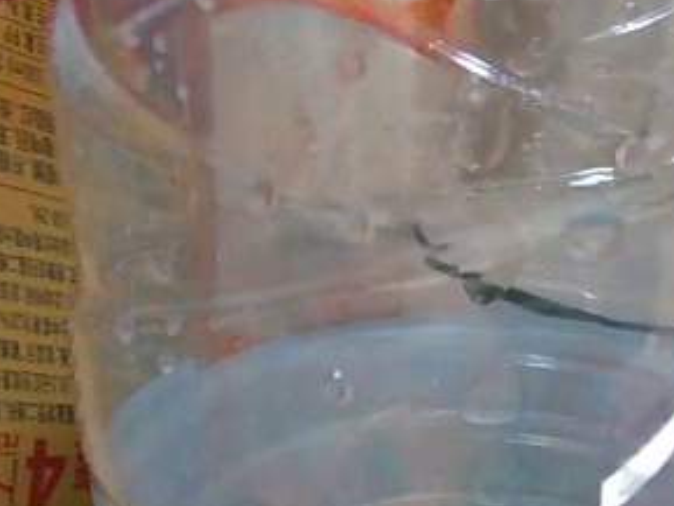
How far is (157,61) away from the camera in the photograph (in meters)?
0.086

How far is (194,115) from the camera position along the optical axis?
8.4cm

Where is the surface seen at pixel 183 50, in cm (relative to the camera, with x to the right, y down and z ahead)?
(-1.3, -1.8, 8.6)

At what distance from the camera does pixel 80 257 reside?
8.4 centimetres

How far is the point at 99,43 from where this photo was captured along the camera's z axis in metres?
0.087

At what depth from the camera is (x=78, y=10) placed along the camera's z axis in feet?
0.286

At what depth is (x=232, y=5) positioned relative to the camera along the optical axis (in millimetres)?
85

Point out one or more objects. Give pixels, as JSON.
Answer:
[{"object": "clear bottle", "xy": [488, 479]}]

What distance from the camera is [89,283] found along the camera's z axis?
83mm

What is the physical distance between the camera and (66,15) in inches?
3.45

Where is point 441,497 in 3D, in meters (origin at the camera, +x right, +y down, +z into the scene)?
(0.006, 0.014, 0.050)
